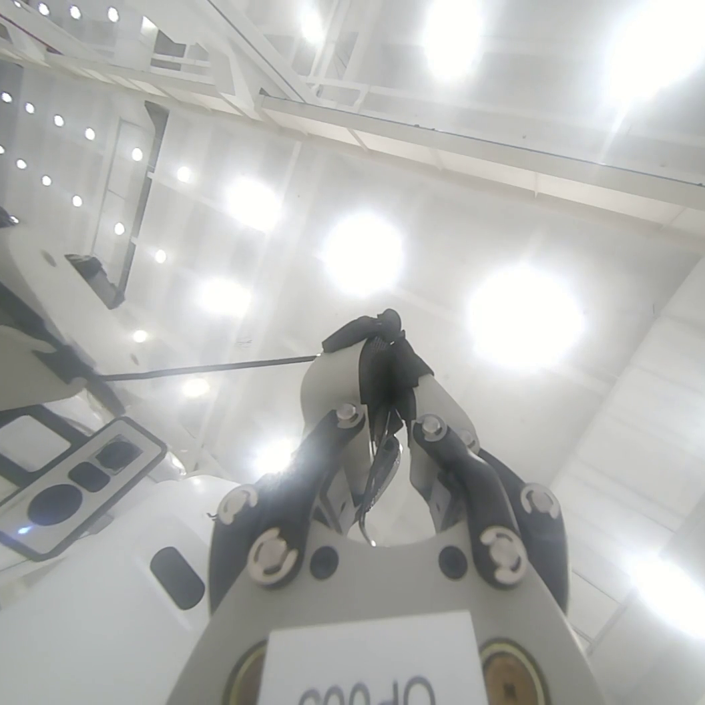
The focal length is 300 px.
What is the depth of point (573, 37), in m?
2.92
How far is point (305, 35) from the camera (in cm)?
435.3
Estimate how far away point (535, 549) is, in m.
0.07
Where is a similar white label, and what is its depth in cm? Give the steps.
Location: (422, 659)
Edges: (266, 658), (479, 658)
Span in pixels = 479 - 266 = 213 px
Real span ≈ 3.3 cm
Distance from the camera = focal length * real span / span in pixels = 300 * 3.3 / 213 = 4.6 cm
